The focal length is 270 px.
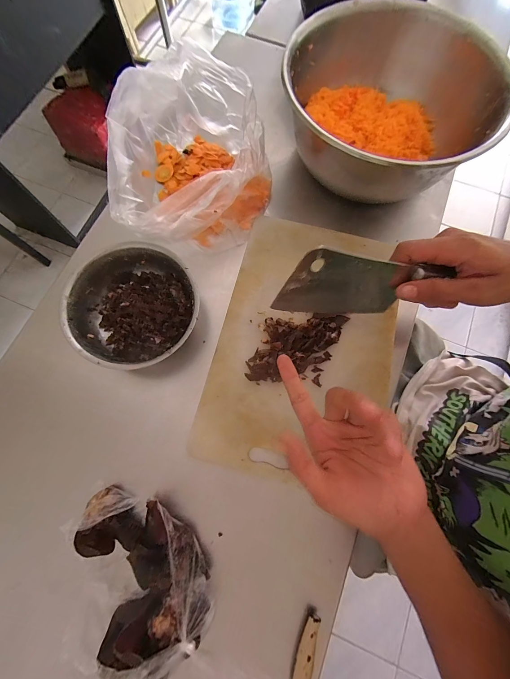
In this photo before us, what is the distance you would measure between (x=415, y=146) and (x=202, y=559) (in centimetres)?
63.9

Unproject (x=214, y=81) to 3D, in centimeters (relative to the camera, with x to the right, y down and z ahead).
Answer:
(-5.6, -36.1, 37.5)

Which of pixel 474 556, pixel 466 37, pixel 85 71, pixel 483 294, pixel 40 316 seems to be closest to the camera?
pixel 483 294

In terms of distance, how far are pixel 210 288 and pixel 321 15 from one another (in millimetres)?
394

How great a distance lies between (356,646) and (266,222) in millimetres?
1285

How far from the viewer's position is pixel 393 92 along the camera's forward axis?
16.97 inches

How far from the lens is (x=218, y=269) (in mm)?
413

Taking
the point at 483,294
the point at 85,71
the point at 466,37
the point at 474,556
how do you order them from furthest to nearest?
the point at 85,71, the point at 466,37, the point at 474,556, the point at 483,294

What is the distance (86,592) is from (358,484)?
0.999 ft

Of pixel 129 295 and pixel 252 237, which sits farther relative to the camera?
pixel 252 237

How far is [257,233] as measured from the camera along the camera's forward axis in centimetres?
40.1

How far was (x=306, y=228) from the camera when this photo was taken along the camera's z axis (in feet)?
1.31

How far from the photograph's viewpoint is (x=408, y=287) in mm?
264

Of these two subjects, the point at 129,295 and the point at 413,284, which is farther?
the point at 129,295

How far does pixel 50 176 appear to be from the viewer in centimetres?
127.4

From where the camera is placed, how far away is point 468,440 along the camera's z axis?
0.34 metres

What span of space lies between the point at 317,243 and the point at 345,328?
0.13 m

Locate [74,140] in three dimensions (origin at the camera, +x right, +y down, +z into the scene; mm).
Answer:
(-811, -896, 1207)

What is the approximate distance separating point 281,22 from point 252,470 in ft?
2.78

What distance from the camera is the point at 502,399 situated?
1.119 feet

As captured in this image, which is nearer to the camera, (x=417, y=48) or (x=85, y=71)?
(x=417, y=48)

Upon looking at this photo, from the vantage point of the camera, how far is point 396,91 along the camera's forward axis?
43.0 centimetres

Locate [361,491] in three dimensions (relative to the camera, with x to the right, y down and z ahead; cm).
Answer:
(8.4, 12.0, 21.3)
